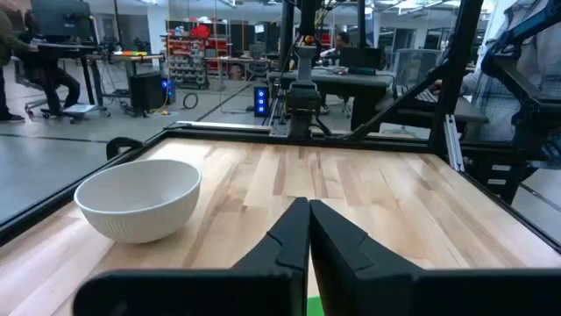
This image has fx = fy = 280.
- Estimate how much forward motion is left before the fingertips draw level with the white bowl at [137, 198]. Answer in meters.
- About 0.274 meters along the axis.
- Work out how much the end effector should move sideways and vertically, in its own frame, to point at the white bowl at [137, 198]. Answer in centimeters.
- The gripper should go 22.5 centimeters left and 13.7 centimeters down.
